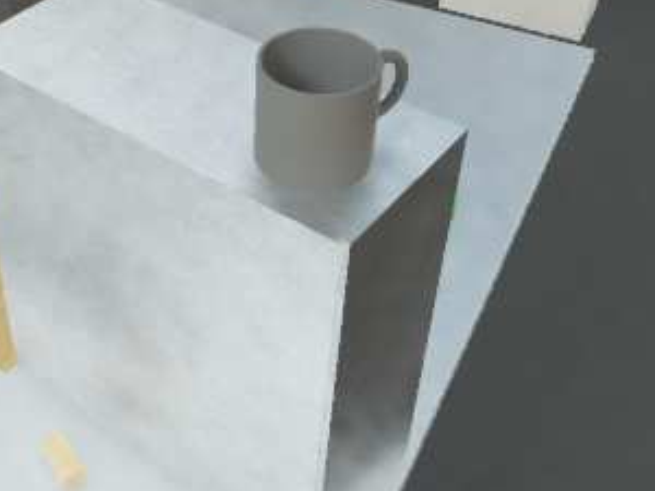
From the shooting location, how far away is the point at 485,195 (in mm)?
1429

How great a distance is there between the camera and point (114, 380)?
102.7 centimetres

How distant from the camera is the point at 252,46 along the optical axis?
89.3 centimetres

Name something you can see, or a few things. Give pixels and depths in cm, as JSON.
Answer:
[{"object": "mug", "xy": [319, 125], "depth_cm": 71.4}, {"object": "block", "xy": [62, 459], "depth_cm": 104.8}]

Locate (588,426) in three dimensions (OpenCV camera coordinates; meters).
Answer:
(0.480, 0.334, 2.045)

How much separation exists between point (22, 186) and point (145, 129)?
0.635ft

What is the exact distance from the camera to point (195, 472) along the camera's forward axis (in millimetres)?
1030

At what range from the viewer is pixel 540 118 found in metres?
1.567

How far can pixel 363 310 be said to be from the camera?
31.54 inches

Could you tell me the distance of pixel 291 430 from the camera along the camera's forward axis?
884 millimetres

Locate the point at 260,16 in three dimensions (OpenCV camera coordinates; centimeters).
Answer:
(-11.2, -39.1, 173.7)

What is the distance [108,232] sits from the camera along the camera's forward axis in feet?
2.899
